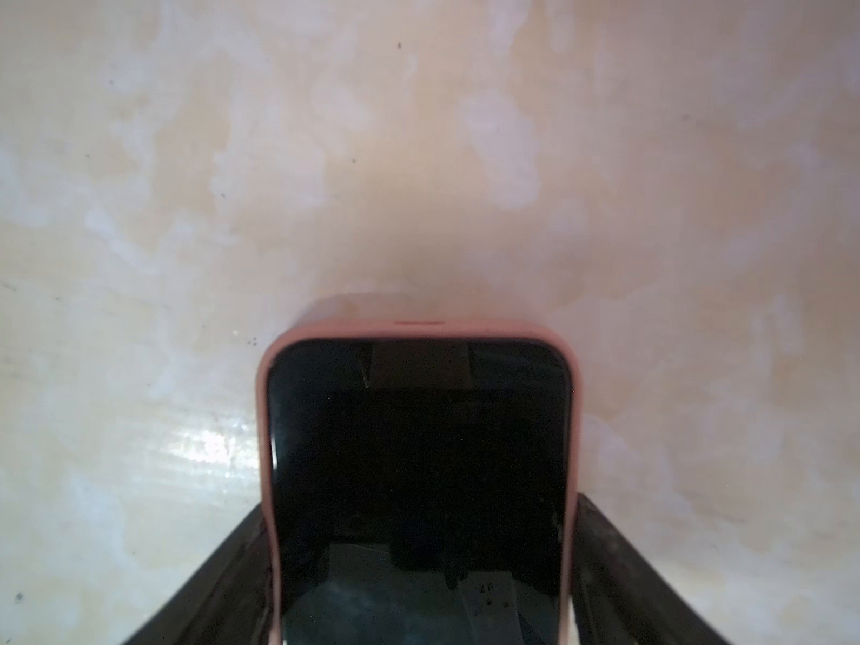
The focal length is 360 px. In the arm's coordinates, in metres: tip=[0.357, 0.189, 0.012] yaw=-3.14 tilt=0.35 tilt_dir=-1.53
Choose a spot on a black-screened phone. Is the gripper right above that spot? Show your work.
Black-screened phone: at (418, 449)
Where the gripper would land: (417, 516)
Offset right in the image: about 0.000 m
Offset up in the image: about 0.022 m
Image right, in the arm's axes = (cos(yaw), sin(yaw)) = (cos(-3.14), sin(-3.14)) = (-1.000, -0.002)
Image up, in the arm's axes = (-sin(yaw), cos(yaw)) = (0.002, -1.000)
Move = offset right * image right + offset up * image up = 0.000 * (-1.000, -0.002) + 0.022 * (0.002, -1.000) = (0.000, -0.022) m
Target = tip + move = (0.357, 0.189) + (0.000, -0.022) = (0.357, 0.167) m
Distance to move = sqrt(0.000^2 + (-0.022)^2) = 0.022 m
Lined up (within 0.02 m)? 0.022 >= 0.02, so no
